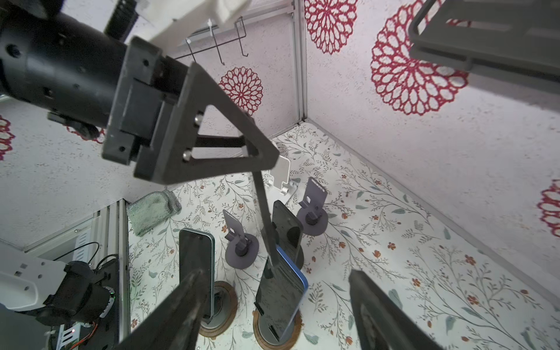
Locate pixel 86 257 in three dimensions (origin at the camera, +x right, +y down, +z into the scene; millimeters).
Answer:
(-529, 221, 540)

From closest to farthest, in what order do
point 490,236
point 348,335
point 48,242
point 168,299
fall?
point 168,299 → point 348,335 → point 490,236 → point 48,242

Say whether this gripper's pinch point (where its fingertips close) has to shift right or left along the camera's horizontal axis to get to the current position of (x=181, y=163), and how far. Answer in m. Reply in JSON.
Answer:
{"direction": "left", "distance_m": 0.054}

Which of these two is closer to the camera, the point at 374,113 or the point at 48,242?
the point at 374,113

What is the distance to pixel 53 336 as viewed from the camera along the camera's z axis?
0.425 meters

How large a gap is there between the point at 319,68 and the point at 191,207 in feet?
1.947

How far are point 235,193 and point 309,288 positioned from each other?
32.8cm

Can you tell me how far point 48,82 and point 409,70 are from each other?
54.9 cm

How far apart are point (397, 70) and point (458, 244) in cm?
38.7

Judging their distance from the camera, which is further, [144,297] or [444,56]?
[144,297]

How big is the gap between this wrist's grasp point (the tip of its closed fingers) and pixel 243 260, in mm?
415

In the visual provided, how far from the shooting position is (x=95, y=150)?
553mm

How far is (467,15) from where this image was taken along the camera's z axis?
0.928ft

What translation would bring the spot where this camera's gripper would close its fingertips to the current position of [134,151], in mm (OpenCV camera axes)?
(-79, -61, 11)

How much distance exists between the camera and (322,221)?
514mm

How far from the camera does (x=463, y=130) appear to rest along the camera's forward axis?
0.397 meters

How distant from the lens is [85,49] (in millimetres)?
104

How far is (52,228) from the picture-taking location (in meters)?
0.606

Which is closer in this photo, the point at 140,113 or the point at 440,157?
the point at 140,113

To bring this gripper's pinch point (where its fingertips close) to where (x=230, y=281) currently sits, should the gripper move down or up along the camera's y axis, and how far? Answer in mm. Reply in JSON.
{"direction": "down", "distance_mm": 184}

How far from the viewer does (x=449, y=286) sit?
38.5 centimetres

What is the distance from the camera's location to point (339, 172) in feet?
2.012

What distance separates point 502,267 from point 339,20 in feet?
2.093

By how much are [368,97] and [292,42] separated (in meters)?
0.322

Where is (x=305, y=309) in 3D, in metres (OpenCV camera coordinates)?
(0.057, 0.260, 0.394)

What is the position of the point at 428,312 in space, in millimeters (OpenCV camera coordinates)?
(282, 245, 364)

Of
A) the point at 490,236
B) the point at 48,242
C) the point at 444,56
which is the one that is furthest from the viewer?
the point at 48,242
